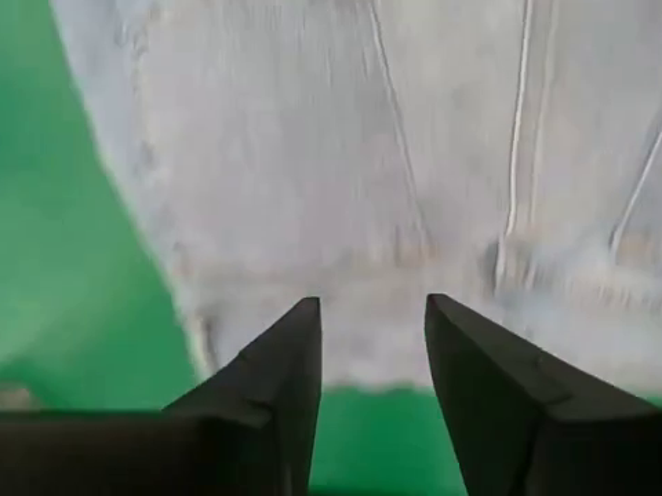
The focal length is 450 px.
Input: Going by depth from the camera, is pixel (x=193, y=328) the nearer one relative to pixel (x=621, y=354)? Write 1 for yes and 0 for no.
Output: 0
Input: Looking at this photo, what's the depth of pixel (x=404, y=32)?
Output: Pixel (x=404, y=32) sits about 22 centimeters away.
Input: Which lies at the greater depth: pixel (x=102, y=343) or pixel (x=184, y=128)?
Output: Pixel (x=102, y=343) is further away.
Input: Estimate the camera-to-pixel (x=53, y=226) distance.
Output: Roughly 30 centimeters from the viewpoint.
